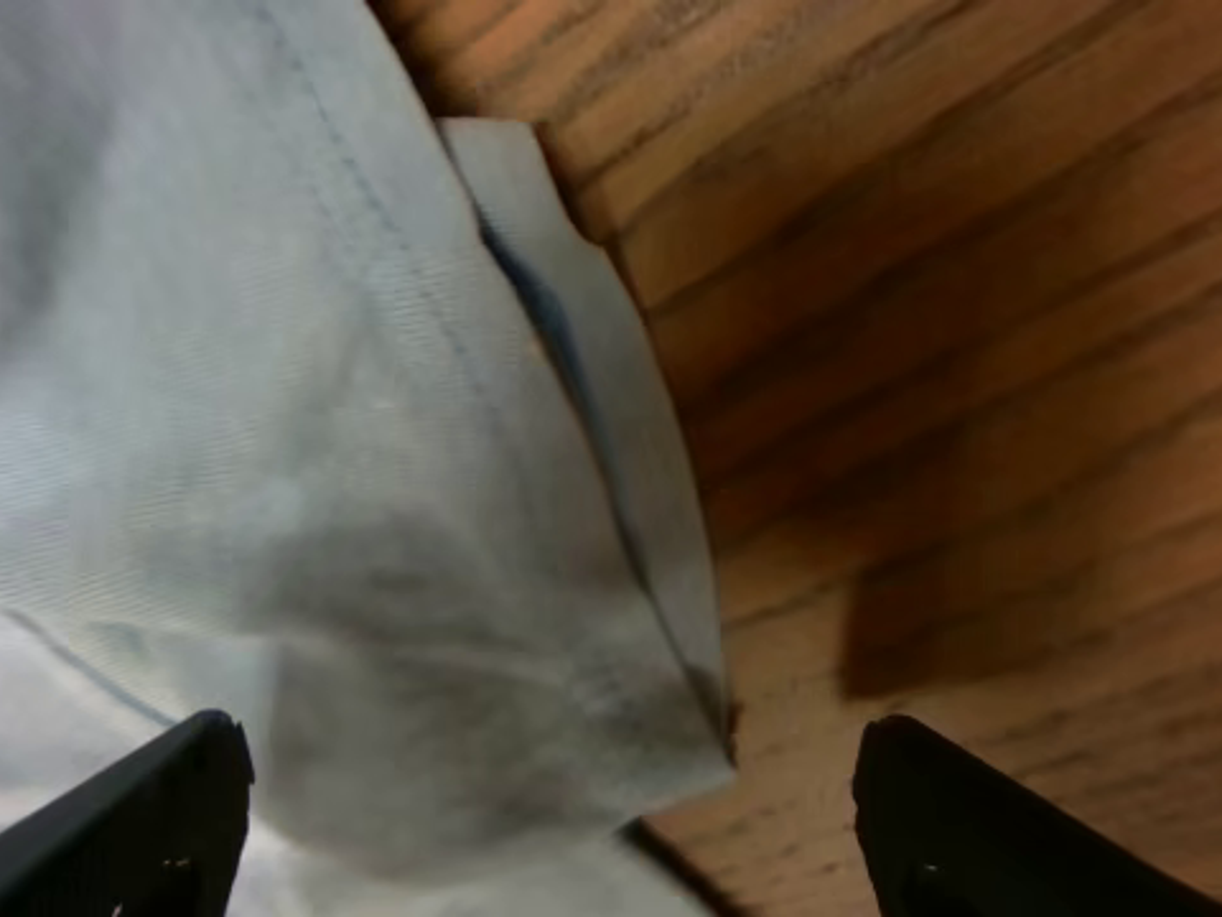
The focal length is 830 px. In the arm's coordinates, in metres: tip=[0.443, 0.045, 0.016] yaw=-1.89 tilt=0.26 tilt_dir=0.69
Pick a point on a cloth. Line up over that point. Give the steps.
Cloth: at (182, 454)
Where the gripper would land: (584, 661)
Gap right in the picture ≈ -0.056 m
Gap up in the picture ≈ 0.028 m
Picture right, in the arm's axes = (cos(yaw), sin(yaw)) = (cos(-1.89), sin(-1.89)) = (-0.314, -0.949)
Picture up, in the arm's axes = (-sin(yaw), cos(yaw)) = (0.949, -0.314)
Move = gap right · picture right + gap up · picture up = -0.056 · (-0.314, -0.949) + 0.028 · (0.949, -0.314) = (0.044, 0.044) m
Goal = tip + move = (0.443, 0.045) + (0.044, 0.044) = (0.487, 0.089) m
Distance to move = √(0.044² + 0.044²) = 0.062 m
Already lined up (within 0.02 m)? 0.062 ≥ 0.02, so no
